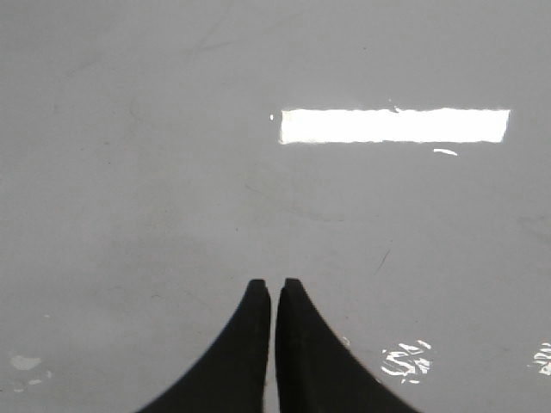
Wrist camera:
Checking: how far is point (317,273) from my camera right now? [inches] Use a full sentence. From where the picture was taken, point (317,273) is about 10 inches away.
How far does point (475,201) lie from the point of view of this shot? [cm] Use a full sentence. Measured from the camera, point (475,201) is 26 centimetres away.
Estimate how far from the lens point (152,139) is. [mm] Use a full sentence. Point (152,139) appears at a camera distance of 262 millimetres.
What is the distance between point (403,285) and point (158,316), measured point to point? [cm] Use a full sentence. A string stretched from point (403,285) to point (158,316) would measure 14 centimetres.
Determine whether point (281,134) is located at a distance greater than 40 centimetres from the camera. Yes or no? No.
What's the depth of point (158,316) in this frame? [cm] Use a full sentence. The distance from the camera to point (158,316) is 23 centimetres.
